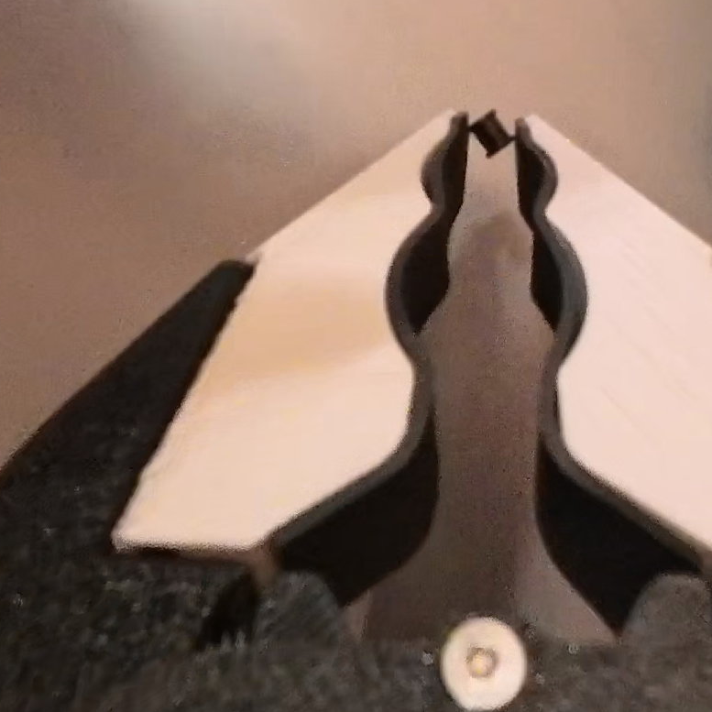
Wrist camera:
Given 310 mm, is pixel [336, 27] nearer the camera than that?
yes

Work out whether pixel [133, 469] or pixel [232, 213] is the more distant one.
The more distant is pixel [232, 213].

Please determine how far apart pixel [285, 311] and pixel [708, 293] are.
The distance is about 51 mm.

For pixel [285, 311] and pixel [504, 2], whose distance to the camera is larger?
It's pixel [504, 2].

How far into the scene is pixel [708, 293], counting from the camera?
Close to 85 mm.

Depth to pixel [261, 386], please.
84 mm, roughly.

